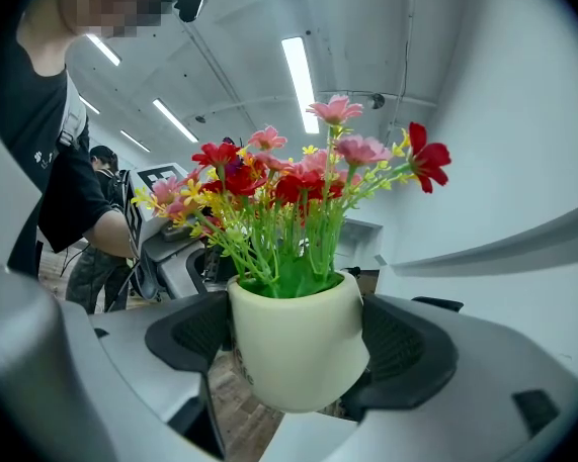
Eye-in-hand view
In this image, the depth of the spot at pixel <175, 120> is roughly 205.8 centimetres.
